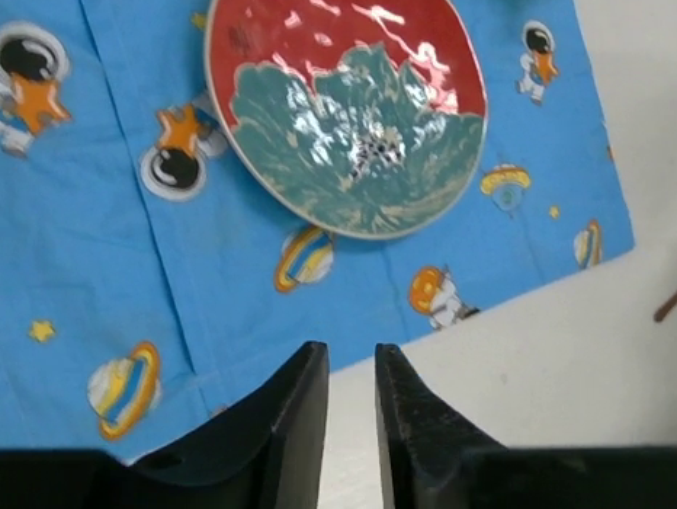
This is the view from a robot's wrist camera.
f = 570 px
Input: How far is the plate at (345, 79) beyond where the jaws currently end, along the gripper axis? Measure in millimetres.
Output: About 284 mm along the axis.
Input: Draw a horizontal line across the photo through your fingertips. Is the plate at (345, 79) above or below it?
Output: The plate at (345, 79) appears above the fingertips in the photo.
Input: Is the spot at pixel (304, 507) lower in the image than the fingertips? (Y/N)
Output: Y.
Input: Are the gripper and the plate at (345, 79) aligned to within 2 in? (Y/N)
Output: N
